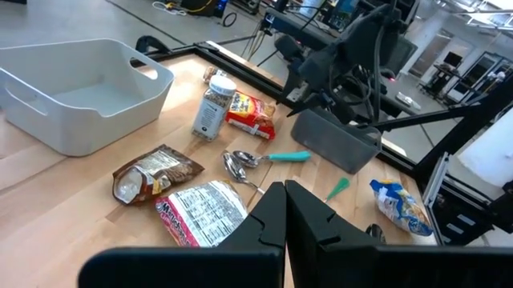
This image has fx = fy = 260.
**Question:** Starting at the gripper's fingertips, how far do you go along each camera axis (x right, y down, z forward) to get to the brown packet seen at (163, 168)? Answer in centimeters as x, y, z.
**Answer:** (-14.2, 1.1, 24.7)

